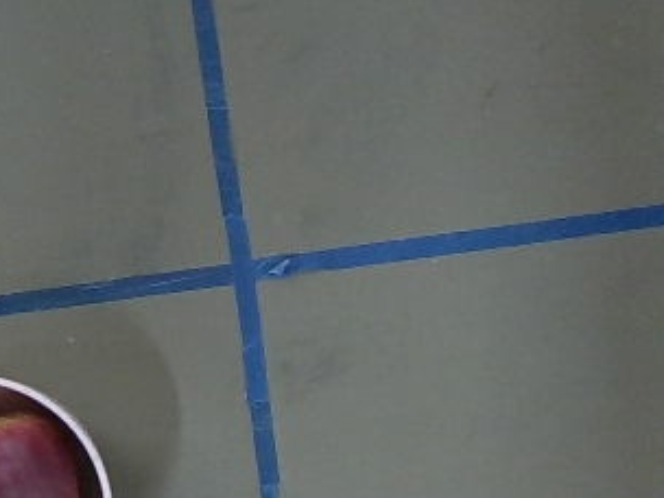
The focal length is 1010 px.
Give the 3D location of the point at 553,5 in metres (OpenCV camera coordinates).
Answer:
(0.099, -0.109, 0.472)

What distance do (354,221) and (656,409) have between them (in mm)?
164

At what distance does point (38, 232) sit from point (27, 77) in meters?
0.071

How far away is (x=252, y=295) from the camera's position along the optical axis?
467mm

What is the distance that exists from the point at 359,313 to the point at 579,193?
0.114 metres

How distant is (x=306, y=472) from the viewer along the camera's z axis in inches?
18.56

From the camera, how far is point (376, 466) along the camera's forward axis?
473 mm

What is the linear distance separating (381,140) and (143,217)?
0.375ft

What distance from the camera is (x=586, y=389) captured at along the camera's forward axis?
479 mm

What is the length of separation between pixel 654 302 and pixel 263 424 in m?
0.188

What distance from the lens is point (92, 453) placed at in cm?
42.0

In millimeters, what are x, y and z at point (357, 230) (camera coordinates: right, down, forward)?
(11, -8, 469)

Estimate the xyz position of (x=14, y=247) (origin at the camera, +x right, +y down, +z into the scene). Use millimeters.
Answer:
(-147, -1, 458)

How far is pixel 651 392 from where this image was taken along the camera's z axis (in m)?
0.481

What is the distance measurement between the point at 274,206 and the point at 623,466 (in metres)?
0.202

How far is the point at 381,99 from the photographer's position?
46.8 cm

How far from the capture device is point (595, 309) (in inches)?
18.81

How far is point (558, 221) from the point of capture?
475 mm
